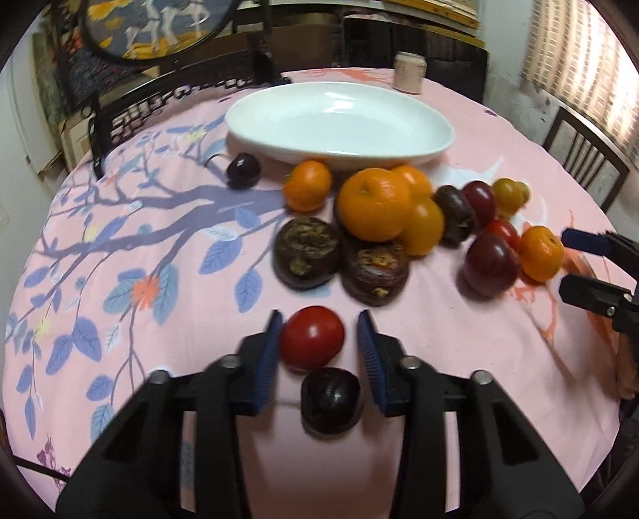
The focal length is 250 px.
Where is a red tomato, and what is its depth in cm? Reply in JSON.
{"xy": [312, 337], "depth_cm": 10.0}
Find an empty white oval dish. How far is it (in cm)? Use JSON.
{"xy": [340, 120], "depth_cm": 27.5}
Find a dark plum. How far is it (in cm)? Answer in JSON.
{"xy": [330, 399], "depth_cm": 7.9}
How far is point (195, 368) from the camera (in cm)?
10.8
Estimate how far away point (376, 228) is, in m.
0.12
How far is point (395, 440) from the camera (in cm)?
8.7
